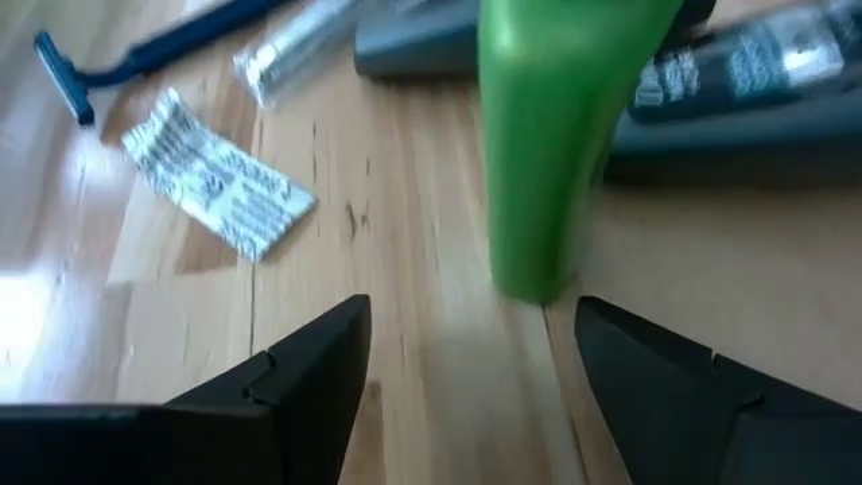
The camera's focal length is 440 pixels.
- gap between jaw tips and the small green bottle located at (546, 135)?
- 5.6 centimeters.
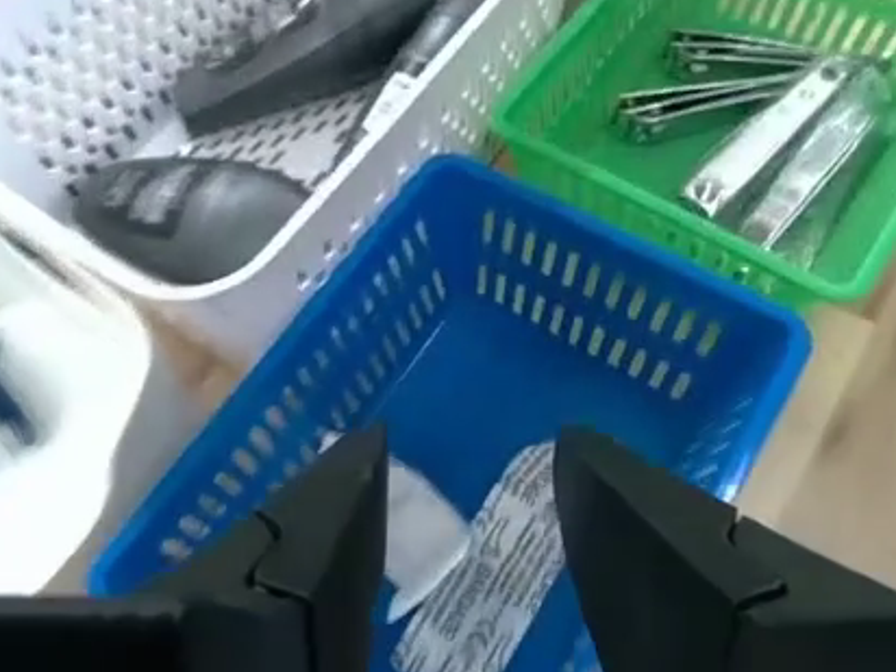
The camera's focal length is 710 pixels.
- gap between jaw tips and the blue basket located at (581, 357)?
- 12.7 centimeters.
